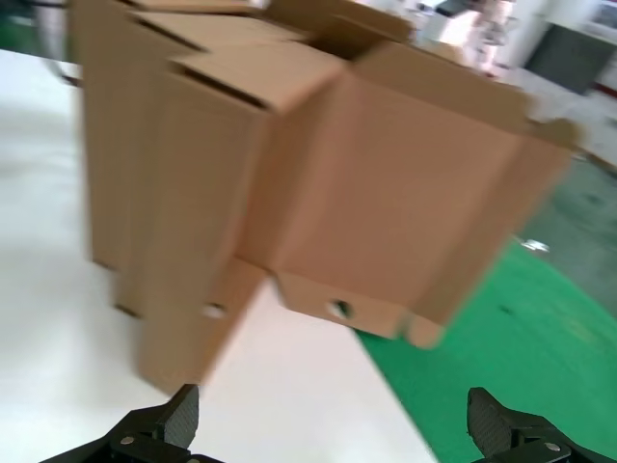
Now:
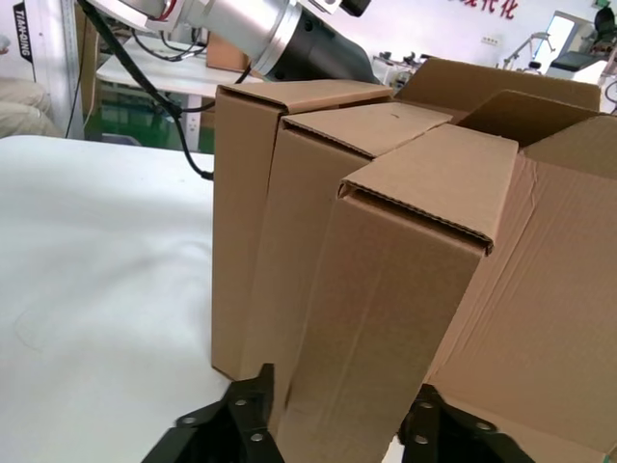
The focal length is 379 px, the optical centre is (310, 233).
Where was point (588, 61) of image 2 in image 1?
[463, 10]
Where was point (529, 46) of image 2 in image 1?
out of view
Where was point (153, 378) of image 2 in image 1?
[29, 270]
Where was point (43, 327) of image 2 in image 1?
out of view
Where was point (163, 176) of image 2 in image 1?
[20, 82]
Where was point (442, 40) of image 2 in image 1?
out of view
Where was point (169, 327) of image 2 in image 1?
[42, 228]
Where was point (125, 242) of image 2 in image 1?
out of view
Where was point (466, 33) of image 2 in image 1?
out of view
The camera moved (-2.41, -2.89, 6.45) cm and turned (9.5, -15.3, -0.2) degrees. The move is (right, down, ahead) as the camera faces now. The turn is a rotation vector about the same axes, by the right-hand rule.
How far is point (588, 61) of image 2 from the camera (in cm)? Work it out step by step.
Same point in image 1: (463, 10)
Lens distortion: small
With the camera's turn undone = (463, 10) rotated by (-9.5, 15.3, 0.2) degrees = (579, 62)
Disparity in x = 579 − 588 = -9 px, too small to triangulate
Depth by eye ≈ 237.9 cm
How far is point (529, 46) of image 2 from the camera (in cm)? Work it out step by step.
Same point in image 1: out of view, so can't triangulate
Depth by eye ≈ 434.6 cm
